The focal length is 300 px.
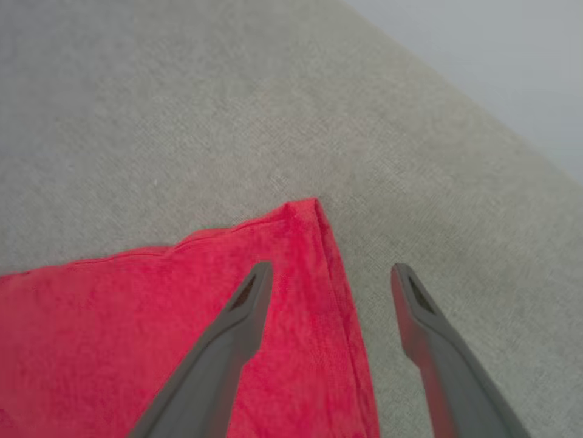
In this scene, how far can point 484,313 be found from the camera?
163mm

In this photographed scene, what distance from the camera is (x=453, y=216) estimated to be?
0.609ft

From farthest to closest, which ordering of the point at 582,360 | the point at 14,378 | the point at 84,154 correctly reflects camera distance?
the point at 84,154, the point at 14,378, the point at 582,360

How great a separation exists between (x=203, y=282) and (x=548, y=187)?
242mm

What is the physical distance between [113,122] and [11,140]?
0.289 feet

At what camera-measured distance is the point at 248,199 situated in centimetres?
20.7

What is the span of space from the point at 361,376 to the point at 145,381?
4.98 inches

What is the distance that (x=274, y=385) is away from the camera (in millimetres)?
167

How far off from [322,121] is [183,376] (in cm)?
19.3

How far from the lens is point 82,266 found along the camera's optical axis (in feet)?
0.693

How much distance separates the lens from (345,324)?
170 mm

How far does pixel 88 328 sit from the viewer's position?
7.71 inches

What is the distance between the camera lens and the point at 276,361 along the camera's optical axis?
170 mm

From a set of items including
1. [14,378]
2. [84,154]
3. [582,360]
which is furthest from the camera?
[84,154]

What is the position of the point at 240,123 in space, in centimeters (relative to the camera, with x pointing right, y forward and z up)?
(-3.6, 22.8, 6.9)

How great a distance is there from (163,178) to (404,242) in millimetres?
170

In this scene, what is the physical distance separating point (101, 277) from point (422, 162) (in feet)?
0.749

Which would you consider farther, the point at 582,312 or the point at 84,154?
the point at 84,154

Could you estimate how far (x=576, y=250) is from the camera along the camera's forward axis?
170 mm

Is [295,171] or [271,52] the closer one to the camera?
[295,171]

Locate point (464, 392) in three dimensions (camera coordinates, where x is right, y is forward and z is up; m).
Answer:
(0.035, 0.055, -0.035)

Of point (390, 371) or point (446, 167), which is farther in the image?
point (446, 167)

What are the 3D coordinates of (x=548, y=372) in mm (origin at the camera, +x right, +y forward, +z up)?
(148, 147, -88)
